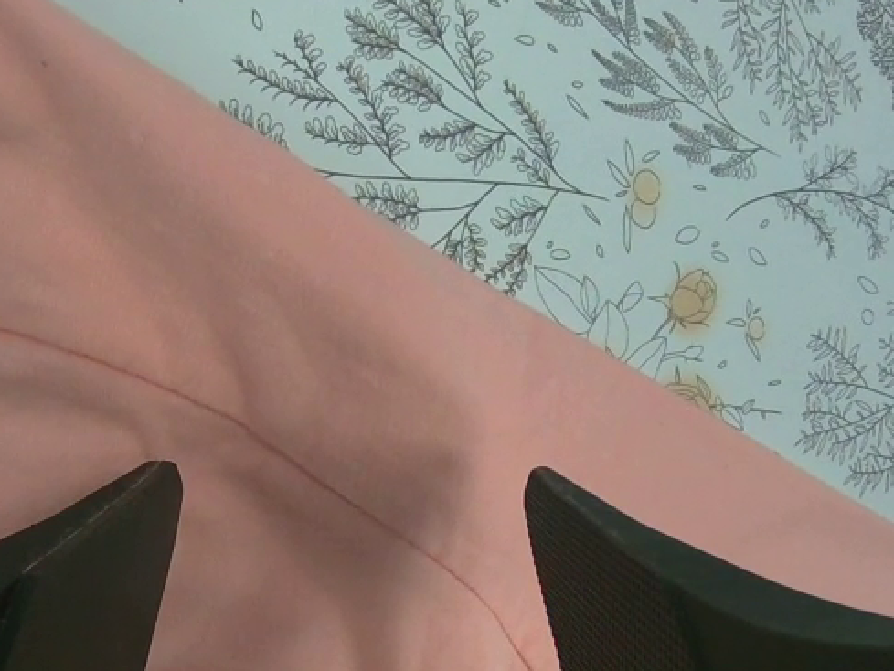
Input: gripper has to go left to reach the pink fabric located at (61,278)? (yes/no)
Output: Yes.
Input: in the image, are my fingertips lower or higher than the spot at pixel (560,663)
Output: Higher.
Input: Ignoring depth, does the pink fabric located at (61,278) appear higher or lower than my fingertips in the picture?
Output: Higher.
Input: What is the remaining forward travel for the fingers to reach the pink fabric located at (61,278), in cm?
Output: 2.8 centimeters.
